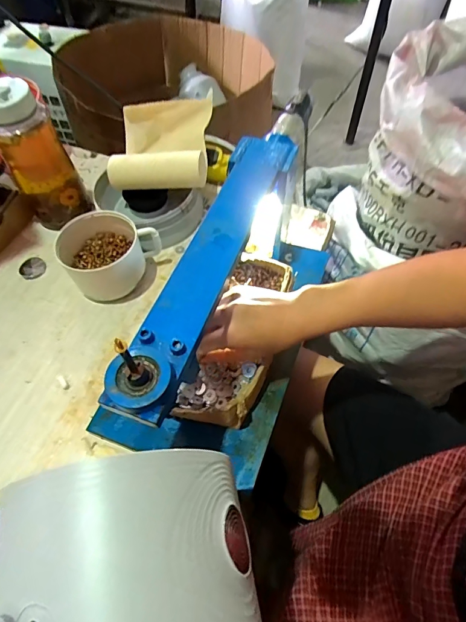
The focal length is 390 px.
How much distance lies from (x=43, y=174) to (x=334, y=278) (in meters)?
0.52

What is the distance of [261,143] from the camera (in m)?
0.47

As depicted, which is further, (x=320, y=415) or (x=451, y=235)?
(x=320, y=415)

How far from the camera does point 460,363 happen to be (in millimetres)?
680

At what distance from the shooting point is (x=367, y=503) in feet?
1.58

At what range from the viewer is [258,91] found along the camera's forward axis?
103.7cm

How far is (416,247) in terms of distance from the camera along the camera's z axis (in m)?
0.58

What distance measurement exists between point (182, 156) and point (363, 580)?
606 millimetres

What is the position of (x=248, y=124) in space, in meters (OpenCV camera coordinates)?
(0.042, -0.509, 1.058)

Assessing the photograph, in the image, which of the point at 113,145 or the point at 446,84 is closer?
the point at 446,84

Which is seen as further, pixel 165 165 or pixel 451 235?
pixel 165 165

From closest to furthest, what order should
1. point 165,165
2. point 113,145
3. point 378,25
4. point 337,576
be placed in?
point 337,576 < point 165,165 < point 113,145 < point 378,25

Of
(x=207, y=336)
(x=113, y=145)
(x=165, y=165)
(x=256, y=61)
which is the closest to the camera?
(x=207, y=336)

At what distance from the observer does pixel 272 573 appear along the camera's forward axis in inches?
35.97

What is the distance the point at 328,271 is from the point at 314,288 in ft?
1.14

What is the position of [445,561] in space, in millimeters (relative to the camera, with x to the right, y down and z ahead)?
(210, 248, 383)

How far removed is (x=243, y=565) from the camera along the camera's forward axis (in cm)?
23.7

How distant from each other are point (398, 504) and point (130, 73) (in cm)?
153.9

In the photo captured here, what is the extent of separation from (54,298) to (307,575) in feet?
1.60

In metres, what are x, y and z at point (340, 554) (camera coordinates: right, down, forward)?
(0.130, 0.295, 0.469)

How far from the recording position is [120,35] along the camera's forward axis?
1.26 metres

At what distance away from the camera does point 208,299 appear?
348mm

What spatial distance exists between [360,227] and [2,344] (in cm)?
56.7
